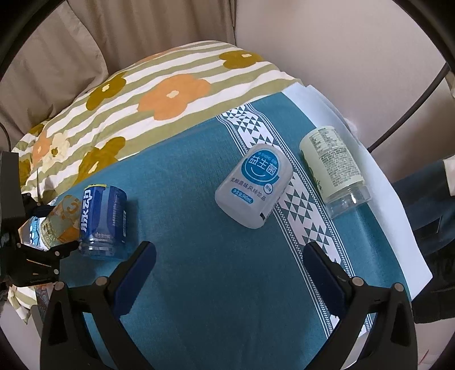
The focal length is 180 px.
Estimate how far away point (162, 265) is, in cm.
18.8
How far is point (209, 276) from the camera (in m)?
0.183
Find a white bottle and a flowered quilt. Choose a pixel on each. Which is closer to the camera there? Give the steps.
White bottle: pixel (248, 194), depth ≈ 15.5 cm
Flowered quilt: pixel (179, 88), depth ≈ 58.0 cm
Depths: 15.5 < 58.0
Answer: white bottle
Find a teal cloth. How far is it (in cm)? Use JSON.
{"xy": [228, 296], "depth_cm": 17.3}
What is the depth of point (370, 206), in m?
0.172
